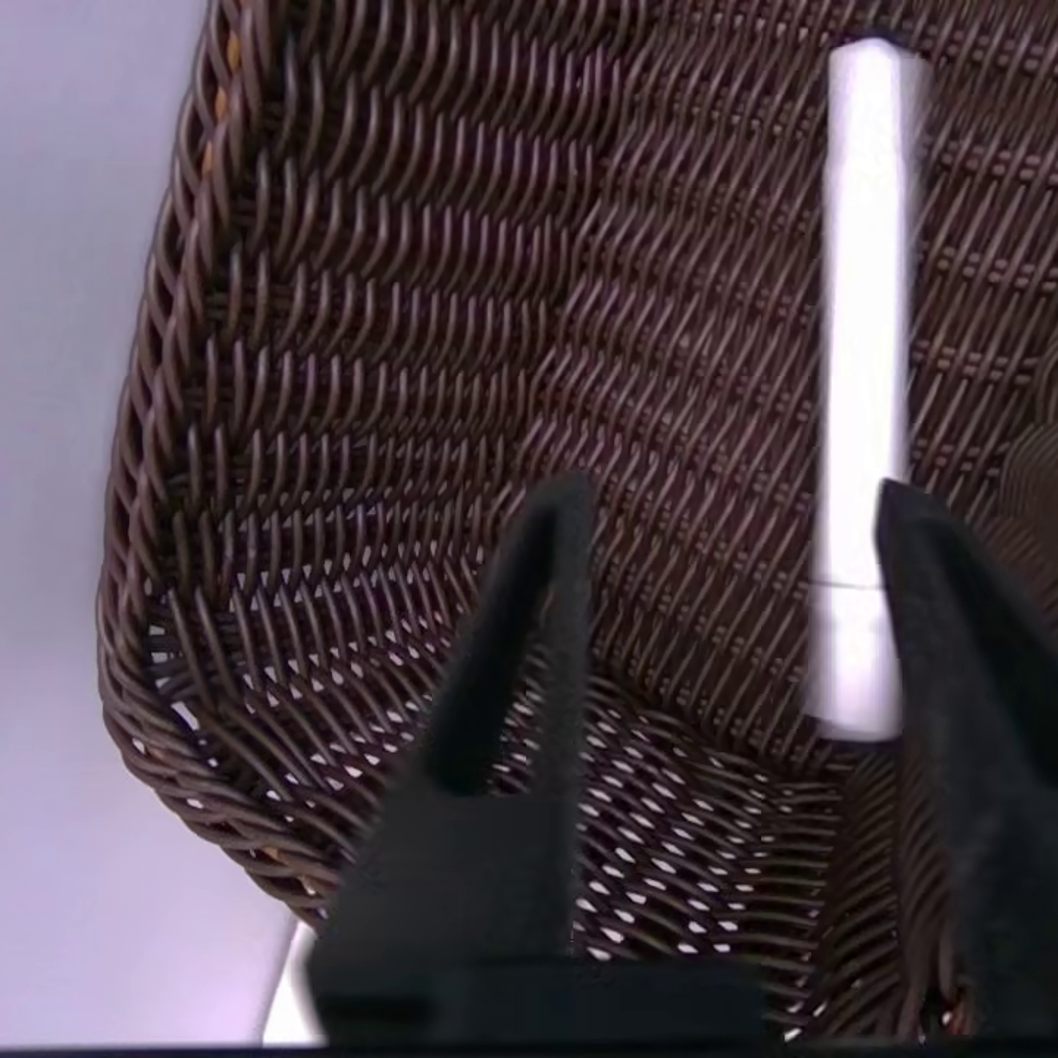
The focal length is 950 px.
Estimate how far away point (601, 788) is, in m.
0.233
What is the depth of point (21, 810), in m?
0.241
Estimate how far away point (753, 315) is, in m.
0.240
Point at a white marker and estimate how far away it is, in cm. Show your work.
Position in the image: (864, 397)
Opposite edges: (819, 389), (907, 392)
Apparent span = √((907 − 819)² + (392 − 389)²) = 88 px
True span ≈ 2.0 cm
Distance from the camera = focal length × true span / apparent span = 950 × 2.0 / 88 = 21.6 cm
